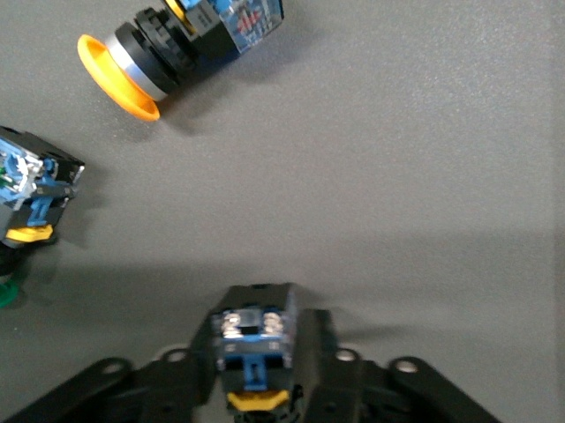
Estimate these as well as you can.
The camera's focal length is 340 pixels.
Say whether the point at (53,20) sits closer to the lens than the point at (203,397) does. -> nope
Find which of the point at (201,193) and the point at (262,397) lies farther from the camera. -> the point at (201,193)
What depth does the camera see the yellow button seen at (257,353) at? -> Close to 4.9 inches.
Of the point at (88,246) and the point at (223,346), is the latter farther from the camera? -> nope
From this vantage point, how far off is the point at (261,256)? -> 6.5 inches.
